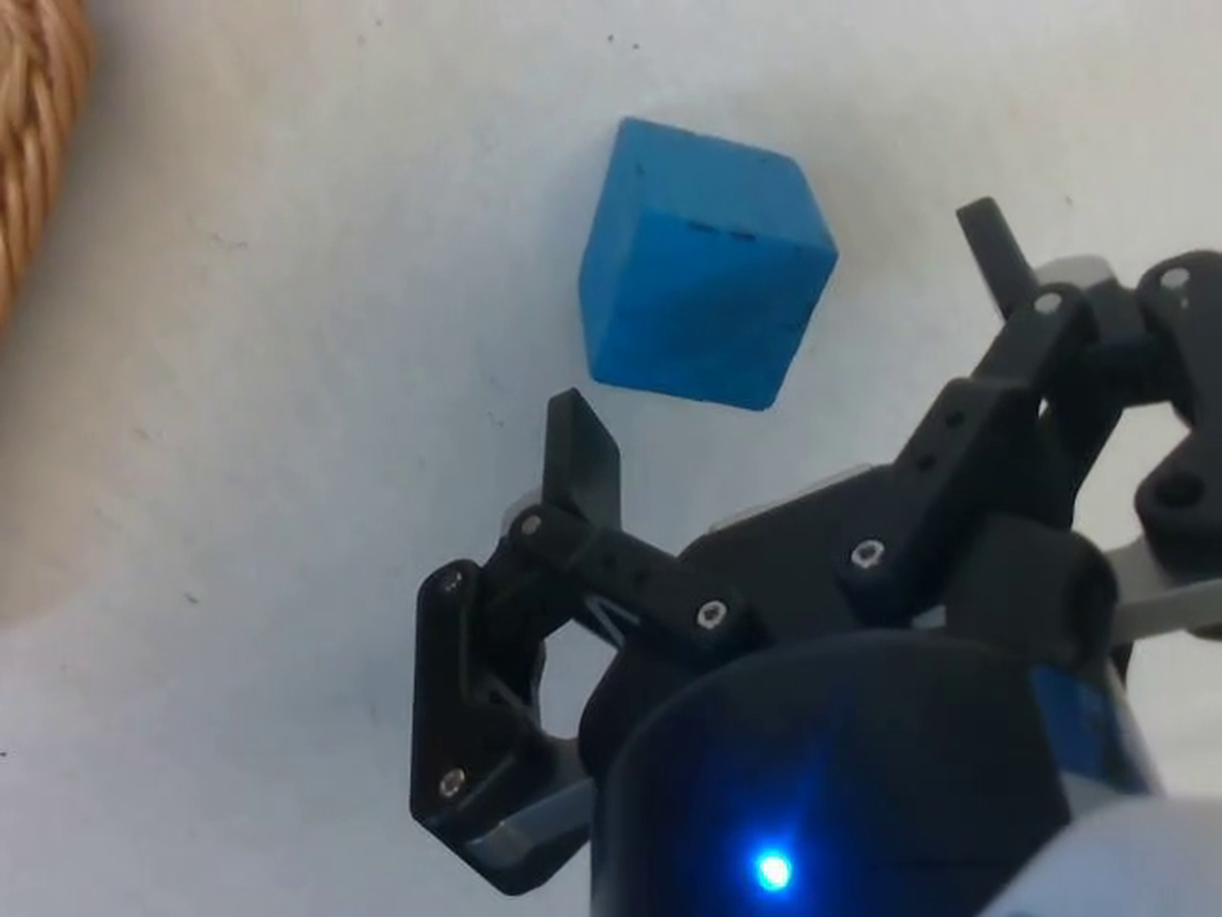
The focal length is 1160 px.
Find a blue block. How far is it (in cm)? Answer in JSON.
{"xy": [703, 266], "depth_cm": 27.0}
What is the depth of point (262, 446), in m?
0.355
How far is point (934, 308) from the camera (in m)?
0.345
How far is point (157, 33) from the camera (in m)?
0.274
